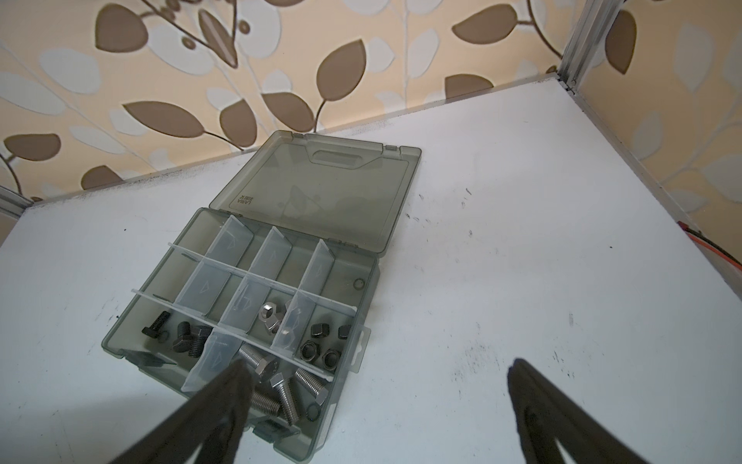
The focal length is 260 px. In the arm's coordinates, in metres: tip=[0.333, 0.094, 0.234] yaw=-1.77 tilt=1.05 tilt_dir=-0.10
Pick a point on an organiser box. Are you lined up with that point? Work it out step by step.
Organiser box: pixel (321, 201)
Where the gripper would land, going straight down: (411, 395)
Error right in the image ≈ -0.127 m
Error up in the image ≈ 0.252 m
Image right, in the arm's axes = (cos(yaw), sin(yaw)) = (cos(-1.77), sin(-1.77)) = (-0.198, -0.980)
Image up, in the arm's axes = (-sin(yaw), cos(yaw)) = (0.980, -0.198)
Move = error right × image right + error up × image up = -0.127 × (-0.198, -0.980) + 0.252 × (0.980, -0.198) = (0.272, 0.075) m
New position = tip + move = (0.333, 0.094) + (0.272, 0.075) = (0.605, 0.169) m
Length of the move = √(0.272² + 0.075²) = 0.282 m
Lined up (within 0.02 m)? 0.282 ≥ 0.02, so no
